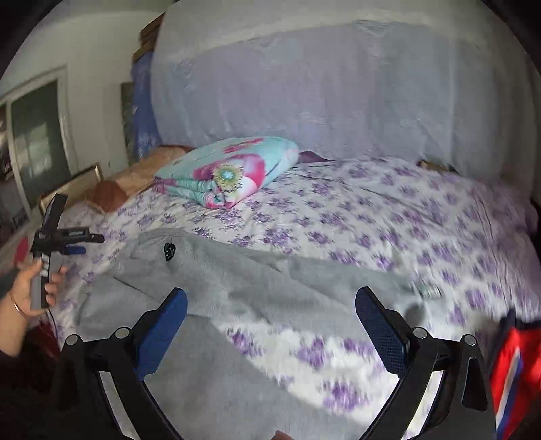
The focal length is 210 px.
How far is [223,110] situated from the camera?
2.716 feet

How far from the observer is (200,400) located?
17.9 cm

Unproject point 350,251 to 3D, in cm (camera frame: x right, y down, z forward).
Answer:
(15.8, 4.4, 40.2)

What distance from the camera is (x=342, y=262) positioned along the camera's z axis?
377 mm

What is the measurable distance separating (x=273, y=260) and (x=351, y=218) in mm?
242

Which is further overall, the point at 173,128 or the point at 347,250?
the point at 173,128

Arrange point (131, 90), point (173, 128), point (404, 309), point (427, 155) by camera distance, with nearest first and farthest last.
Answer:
point (404, 309), point (427, 155), point (173, 128), point (131, 90)

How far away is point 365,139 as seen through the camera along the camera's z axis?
1.999 ft

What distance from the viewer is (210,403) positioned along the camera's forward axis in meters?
0.178

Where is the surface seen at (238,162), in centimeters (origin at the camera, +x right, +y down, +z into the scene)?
(-10.1, -19.8, 58.4)

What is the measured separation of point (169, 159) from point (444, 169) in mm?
1117

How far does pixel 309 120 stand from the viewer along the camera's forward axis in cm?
70.0

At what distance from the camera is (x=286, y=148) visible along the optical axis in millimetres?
734

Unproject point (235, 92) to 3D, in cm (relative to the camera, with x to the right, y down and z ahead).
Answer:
(-16.3, -59.4, 75.1)

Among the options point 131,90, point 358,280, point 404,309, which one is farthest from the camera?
point 131,90

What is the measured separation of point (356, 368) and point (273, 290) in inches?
7.19

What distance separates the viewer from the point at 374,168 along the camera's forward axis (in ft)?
1.906

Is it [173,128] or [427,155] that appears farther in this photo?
[173,128]

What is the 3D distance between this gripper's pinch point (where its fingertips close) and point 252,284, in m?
0.230

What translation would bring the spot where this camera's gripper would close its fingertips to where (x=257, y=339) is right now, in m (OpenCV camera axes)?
(-0.023, 0.116, 0.132)

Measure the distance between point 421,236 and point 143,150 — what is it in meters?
1.730

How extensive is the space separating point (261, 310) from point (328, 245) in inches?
7.96

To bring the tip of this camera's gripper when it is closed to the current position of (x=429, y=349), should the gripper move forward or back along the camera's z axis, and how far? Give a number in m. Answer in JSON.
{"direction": "back", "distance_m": 0.079}

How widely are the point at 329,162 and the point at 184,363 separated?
2.396 feet

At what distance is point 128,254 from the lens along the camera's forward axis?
0.414 m

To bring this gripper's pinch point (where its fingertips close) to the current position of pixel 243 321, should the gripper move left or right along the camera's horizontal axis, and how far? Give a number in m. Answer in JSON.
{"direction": "left", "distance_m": 0.045}

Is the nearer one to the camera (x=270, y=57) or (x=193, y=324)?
(x=193, y=324)
